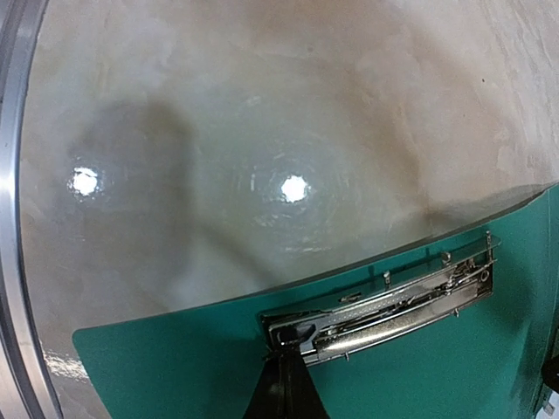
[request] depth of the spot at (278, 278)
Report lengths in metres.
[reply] 0.095 metres
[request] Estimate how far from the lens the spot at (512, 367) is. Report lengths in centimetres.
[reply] 12.4 centimetres
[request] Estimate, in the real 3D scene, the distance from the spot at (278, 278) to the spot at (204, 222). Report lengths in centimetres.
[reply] 3.0 centimetres
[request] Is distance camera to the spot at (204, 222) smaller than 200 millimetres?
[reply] Yes
